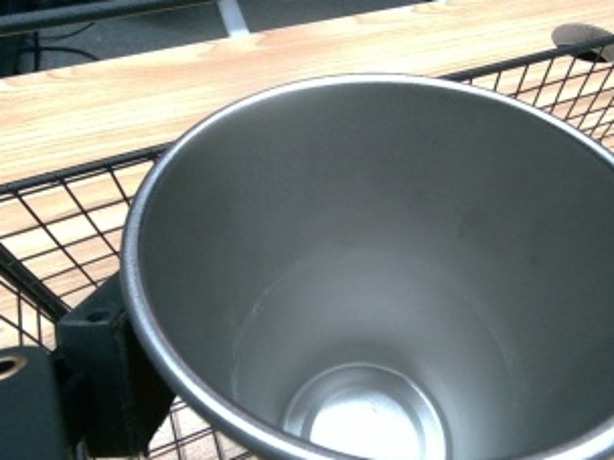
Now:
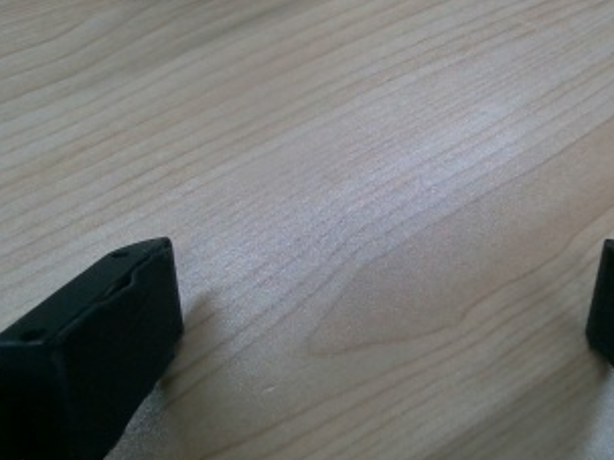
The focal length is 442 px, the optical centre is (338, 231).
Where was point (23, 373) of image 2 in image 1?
on the gripper
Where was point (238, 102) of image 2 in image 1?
out of view
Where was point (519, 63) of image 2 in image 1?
out of view
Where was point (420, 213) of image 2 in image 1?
out of view
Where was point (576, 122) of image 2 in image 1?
out of view
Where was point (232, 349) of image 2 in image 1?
out of view
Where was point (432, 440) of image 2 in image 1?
out of view
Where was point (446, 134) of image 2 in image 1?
out of view
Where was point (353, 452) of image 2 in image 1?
out of view
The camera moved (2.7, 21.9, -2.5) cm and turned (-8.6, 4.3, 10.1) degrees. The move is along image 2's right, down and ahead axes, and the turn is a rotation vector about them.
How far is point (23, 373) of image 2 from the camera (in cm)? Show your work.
In image 1: it moves with the camera, so can't triangulate
Depth by eye ≈ 5.5 cm
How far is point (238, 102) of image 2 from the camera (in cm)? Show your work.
In image 1: out of view, so can't triangulate
Depth by eye ≈ 12.7 cm
